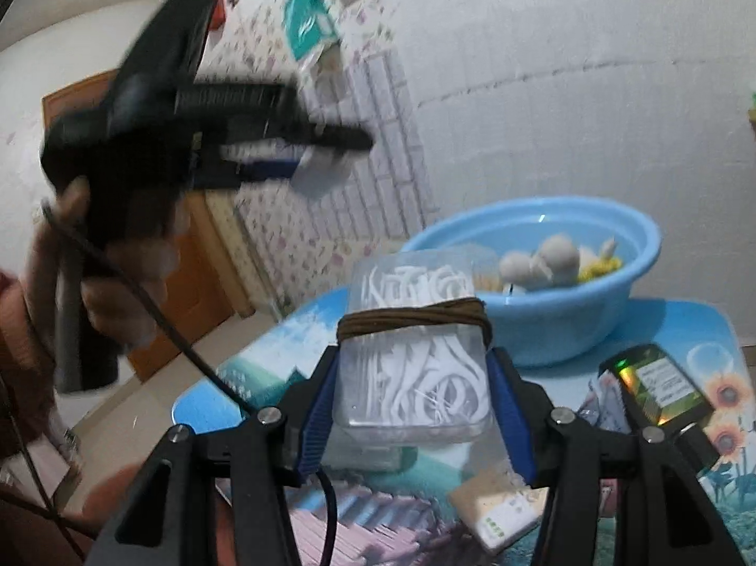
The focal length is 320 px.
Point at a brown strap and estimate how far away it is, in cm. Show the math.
Position in the image: (465, 311)
Edges: (341, 318), (490, 322)
Apparent size = √((490 − 341)² + (322 − 318)²) = 149 px
True size ≈ 5.5 cm
Distance from the camera = focal length × true size ÷ apparent size = 320 × 5.5 ÷ 149 = 11.8 cm
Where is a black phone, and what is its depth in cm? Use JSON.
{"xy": [658, 394], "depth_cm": 16.0}
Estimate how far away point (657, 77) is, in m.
0.464
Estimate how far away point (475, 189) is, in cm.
84.8
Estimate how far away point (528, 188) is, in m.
0.770
